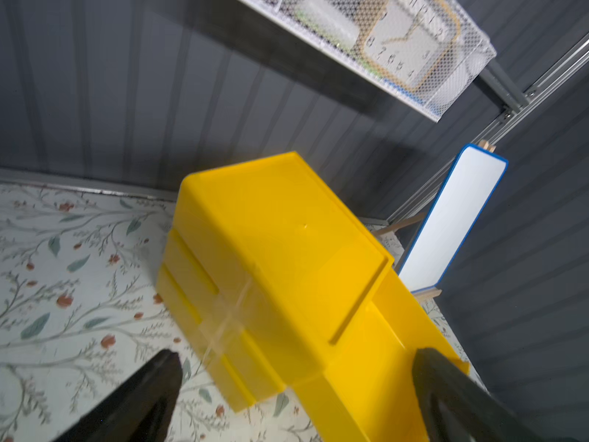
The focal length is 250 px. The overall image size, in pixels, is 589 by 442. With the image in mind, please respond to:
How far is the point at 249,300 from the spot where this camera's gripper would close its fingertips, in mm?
138

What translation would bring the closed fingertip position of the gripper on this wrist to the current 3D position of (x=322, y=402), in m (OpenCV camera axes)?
(0.023, 0.092, 0.113)

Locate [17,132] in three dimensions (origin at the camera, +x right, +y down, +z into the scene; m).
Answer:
(-0.406, -0.122, 0.361)

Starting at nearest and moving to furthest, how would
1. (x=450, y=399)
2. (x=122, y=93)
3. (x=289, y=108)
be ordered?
(x=450, y=399), (x=122, y=93), (x=289, y=108)

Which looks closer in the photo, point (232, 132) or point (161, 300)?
point (161, 300)

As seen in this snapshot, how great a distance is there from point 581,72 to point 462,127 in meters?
0.23

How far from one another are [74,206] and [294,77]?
40.4 centimetres

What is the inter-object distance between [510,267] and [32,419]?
90.9 centimetres

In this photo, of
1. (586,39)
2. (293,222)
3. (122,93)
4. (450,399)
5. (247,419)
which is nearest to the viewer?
(450,399)

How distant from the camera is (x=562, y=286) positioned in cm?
56.0

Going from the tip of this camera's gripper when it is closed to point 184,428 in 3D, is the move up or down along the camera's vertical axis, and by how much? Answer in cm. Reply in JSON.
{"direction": "down", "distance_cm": 18.5}

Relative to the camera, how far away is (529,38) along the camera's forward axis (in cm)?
49.4

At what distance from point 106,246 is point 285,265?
316mm

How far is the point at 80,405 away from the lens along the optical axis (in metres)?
0.27

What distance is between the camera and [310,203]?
1.009 ft

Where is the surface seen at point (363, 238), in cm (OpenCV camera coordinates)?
(8.8, 2.1, 31.9)

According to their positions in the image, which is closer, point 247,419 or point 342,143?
point 247,419

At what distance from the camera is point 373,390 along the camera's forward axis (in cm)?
28.5

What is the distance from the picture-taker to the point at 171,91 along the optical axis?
382 millimetres

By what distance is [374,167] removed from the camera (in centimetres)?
66.9

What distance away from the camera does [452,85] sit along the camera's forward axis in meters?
0.37

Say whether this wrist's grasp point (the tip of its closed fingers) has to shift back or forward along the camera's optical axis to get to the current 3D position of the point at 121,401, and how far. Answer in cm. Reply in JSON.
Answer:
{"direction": "back", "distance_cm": 2.8}

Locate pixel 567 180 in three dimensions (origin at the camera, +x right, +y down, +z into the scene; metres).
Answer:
(0.617, -0.087, 0.561)

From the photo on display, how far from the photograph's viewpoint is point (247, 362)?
0.26 m

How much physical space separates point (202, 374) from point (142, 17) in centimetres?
44.1

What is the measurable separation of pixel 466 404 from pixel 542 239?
754 mm

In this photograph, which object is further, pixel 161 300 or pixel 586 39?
pixel 586 39
